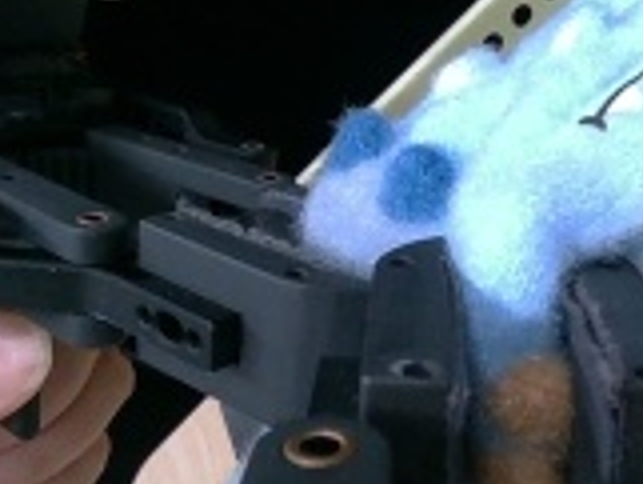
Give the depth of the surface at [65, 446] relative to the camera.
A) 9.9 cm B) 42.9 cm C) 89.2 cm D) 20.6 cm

D)

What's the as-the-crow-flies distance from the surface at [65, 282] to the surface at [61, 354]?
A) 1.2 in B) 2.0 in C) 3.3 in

B)

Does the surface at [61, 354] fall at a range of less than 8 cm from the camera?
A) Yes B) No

B)

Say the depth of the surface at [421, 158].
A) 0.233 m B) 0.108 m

B)

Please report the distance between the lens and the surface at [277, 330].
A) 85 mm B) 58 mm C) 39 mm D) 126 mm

D)

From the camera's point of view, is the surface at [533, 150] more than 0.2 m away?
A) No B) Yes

A)

